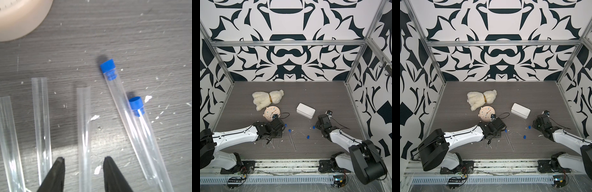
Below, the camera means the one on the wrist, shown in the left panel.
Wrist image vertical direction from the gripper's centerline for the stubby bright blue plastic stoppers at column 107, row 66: up
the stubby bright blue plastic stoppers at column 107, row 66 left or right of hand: right
